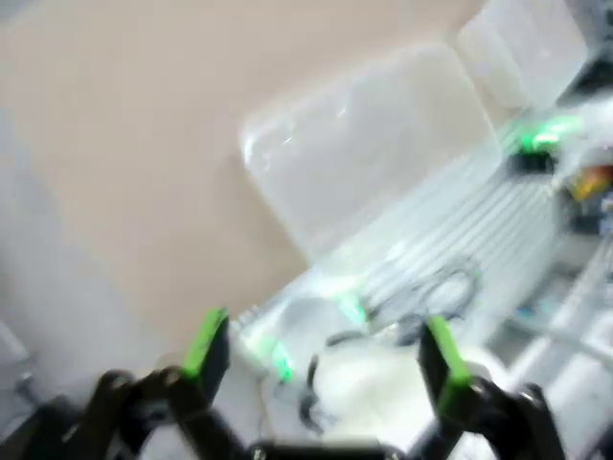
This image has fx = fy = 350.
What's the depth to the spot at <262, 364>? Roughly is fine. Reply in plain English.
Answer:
Estimated at 612 millimetres.
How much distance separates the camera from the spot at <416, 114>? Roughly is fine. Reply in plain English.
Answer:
The depth is 505 millimetres.
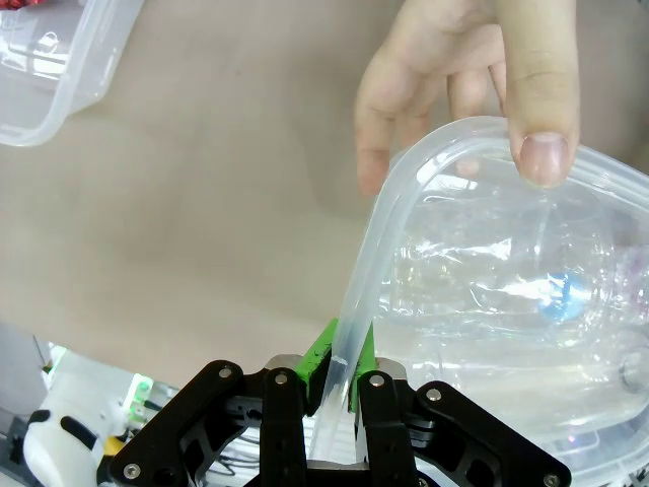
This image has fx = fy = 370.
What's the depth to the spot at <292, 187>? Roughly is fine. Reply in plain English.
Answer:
Estimated at 297 millimetres.
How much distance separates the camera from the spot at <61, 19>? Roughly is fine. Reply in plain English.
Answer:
The depth is 216 millimetres.
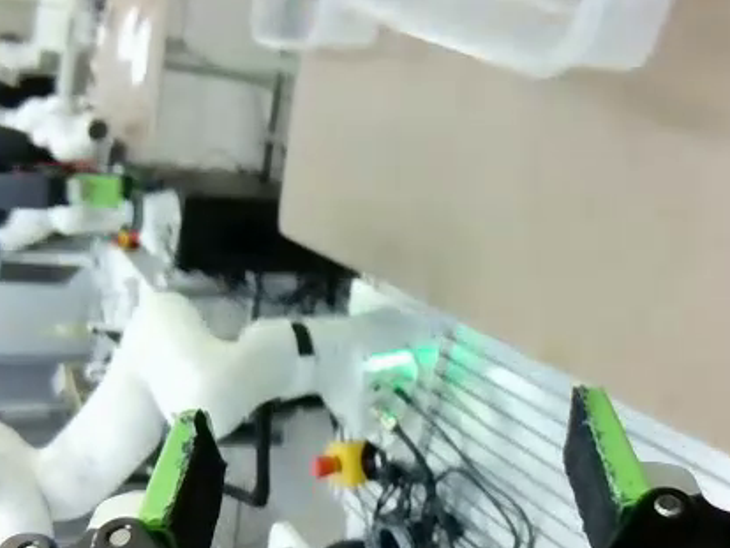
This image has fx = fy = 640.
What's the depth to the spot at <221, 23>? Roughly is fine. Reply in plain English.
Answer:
Estimated at 2608 millimetres.
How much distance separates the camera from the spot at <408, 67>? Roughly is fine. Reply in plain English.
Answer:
The depth is 754 millimetres.
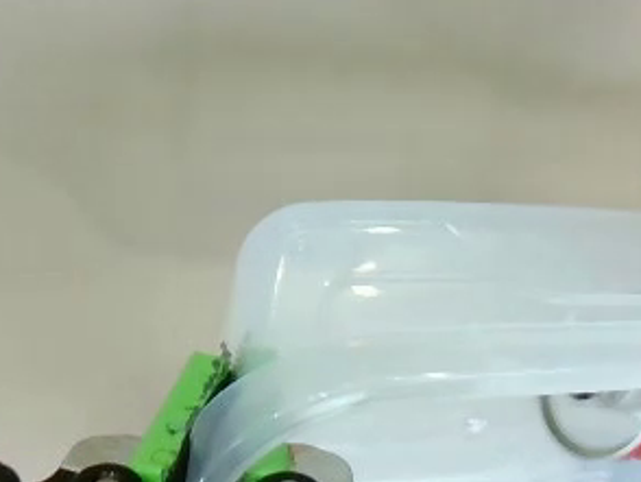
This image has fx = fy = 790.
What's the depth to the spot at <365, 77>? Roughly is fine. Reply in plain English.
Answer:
Estimated at 322 millimetres.
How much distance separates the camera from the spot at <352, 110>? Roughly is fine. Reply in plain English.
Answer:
The depth is 327 millimetres.
